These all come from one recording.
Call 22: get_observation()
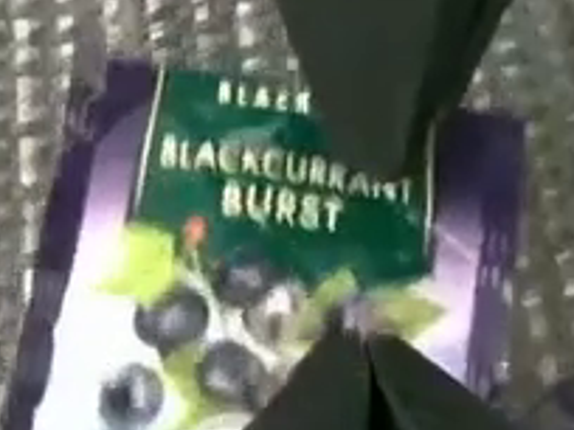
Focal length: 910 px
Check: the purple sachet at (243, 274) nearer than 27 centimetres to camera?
Yes
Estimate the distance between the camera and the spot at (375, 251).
About 12.8 centimetres
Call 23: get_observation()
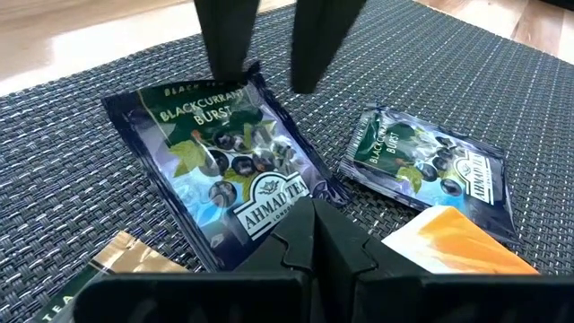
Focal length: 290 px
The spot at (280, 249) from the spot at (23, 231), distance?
About 17.2 centimetres
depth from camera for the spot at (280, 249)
About 7.0 centimetres
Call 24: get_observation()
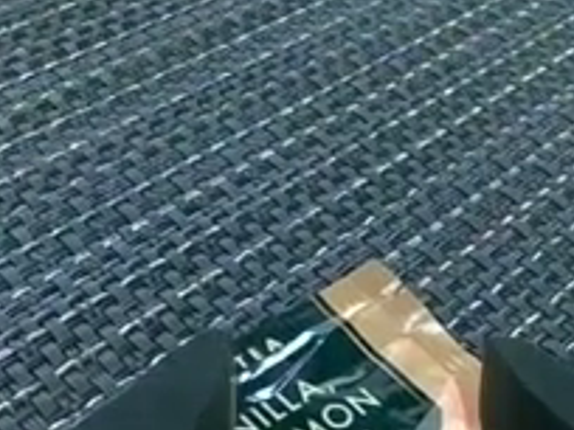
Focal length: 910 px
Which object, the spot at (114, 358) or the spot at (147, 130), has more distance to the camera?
The spot at (147, 130)
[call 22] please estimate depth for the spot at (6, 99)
About 13.5 centimetres
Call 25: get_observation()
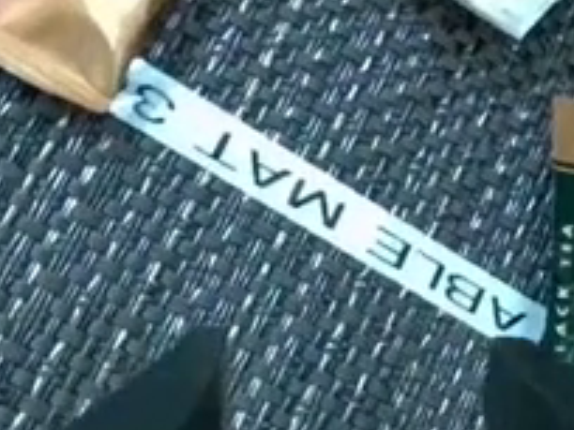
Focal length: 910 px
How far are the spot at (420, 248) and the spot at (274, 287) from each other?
About 2.6 centimetres
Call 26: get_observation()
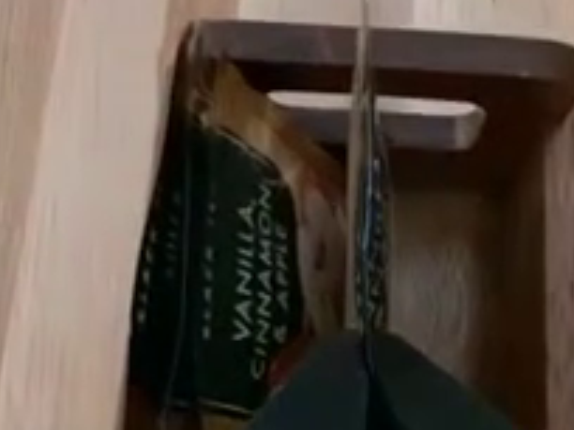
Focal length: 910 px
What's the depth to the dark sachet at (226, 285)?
About 11.7 centimetres
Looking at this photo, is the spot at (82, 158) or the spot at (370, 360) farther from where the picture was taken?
The spot at (82, 158)
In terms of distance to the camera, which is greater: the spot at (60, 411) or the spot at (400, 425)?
The spot at (60, 411)
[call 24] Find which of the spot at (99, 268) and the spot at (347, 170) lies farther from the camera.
The spot at (347, 170)
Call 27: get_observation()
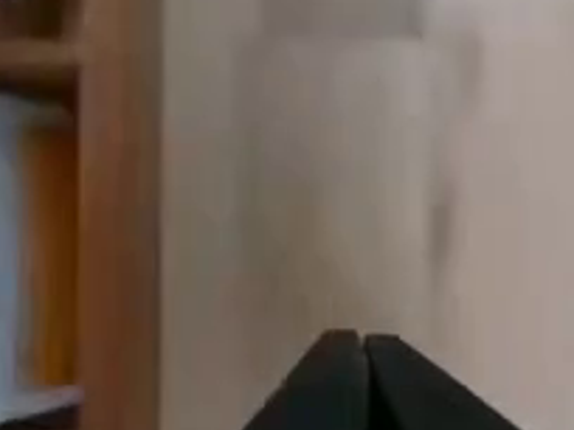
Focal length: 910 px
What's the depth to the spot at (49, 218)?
About 16.9 centimetres
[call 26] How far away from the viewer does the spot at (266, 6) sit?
About 21.6 centimetres
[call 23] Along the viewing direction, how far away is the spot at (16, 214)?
About 16.4 centimetres
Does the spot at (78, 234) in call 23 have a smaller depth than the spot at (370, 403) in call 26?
No
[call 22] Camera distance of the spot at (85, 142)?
About 13.3 centimetres
